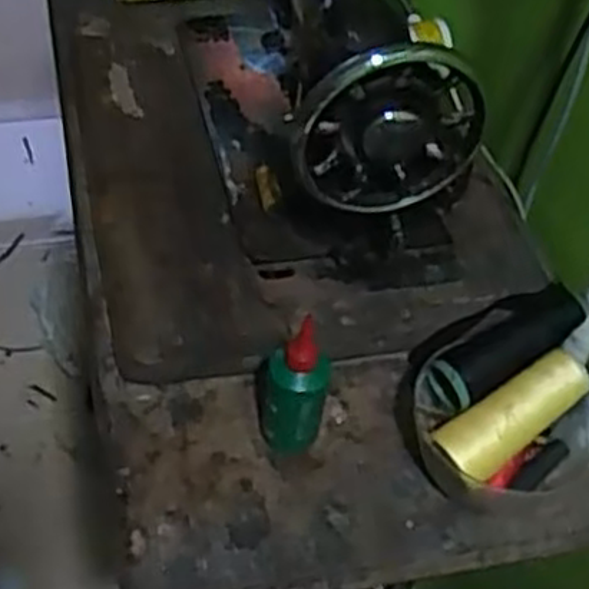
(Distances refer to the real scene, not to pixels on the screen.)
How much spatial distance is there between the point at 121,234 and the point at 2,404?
0.896m

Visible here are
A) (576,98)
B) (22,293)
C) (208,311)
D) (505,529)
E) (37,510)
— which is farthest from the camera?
(22,293)

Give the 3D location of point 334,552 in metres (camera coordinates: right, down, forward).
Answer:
(0.025, 0.165, 0.636)

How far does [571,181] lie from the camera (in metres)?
0.861

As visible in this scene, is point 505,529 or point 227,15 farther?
point 227,15

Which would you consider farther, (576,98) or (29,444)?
(29,444)

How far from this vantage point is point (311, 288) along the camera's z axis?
2.510 ft

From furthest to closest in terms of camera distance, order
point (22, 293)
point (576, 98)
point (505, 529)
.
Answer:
point (22, 293) > point (576, 98) > point (505, 529)

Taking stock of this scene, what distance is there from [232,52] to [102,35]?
0.469 ft

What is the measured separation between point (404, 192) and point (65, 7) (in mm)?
528

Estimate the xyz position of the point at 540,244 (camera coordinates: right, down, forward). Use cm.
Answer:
(22.5, -4.7, 90.2)

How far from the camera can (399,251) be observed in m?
0.801

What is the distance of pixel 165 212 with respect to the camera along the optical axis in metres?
0.798

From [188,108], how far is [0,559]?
2.639 ft

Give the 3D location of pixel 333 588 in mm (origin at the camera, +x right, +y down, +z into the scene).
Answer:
(24, 188, 635)

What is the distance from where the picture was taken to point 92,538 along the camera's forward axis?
140.0 centimetres

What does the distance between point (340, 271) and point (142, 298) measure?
0.550 feet

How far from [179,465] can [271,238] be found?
0.719ft

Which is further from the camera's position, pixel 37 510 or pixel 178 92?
pixel 37 510

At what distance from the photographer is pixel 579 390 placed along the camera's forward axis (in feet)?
2.172

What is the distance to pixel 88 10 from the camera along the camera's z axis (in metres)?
1.032

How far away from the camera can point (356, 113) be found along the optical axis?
0.649 meters

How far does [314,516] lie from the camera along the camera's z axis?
2.148ft
